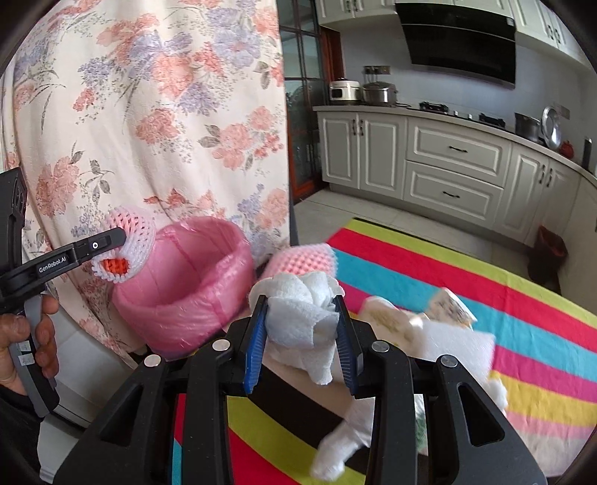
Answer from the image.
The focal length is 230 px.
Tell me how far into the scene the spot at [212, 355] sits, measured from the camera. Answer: 0.071 m.
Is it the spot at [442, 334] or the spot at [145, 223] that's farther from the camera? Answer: The spot at [145, 223].
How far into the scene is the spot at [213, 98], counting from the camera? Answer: 0.392 m.
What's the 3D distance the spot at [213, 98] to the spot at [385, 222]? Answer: 1.445 m.
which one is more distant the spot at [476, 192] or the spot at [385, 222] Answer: The spot at [385, 222].
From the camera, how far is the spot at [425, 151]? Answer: 1.291 m.
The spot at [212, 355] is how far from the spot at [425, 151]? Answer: 1.650 m.
